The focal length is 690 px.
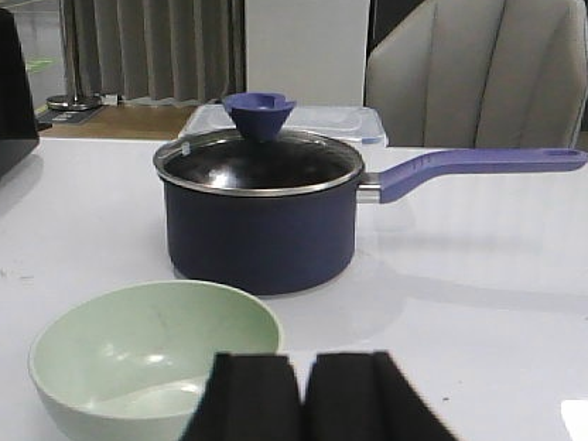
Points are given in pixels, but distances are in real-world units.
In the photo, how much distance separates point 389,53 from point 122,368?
1270 millimetres

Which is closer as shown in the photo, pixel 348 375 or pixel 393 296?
pixel 348 375

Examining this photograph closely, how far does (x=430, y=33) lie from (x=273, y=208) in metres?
1.222

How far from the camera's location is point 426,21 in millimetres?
1603

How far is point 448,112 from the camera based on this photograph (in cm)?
163.2

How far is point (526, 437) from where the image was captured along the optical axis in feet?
1.311

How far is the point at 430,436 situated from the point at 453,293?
47.6cm

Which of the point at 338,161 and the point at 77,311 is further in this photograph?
the point at 338,161

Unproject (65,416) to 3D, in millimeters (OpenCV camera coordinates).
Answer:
(-110, 94, 336)

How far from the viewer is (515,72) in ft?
5.044

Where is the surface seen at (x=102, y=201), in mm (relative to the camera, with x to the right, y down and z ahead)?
(-199, -20, 722)

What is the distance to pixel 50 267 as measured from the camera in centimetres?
58.3

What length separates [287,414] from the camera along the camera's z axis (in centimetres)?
9.6

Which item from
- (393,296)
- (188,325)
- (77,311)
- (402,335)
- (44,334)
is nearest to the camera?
(44,334)

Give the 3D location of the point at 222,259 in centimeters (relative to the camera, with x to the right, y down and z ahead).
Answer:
(-5.4, 3.0, 53.0)

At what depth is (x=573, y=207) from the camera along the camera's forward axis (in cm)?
73.1

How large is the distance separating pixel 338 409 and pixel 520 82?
1.547 meters

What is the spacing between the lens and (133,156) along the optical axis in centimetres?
86.2

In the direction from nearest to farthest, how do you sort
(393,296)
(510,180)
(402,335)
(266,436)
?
(266,436) → (402,335) → (393,296) → (510,180)

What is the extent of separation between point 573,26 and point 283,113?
110.7 cm

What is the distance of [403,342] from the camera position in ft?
1.599

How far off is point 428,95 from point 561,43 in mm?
306

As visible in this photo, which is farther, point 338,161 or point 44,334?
point 338,161
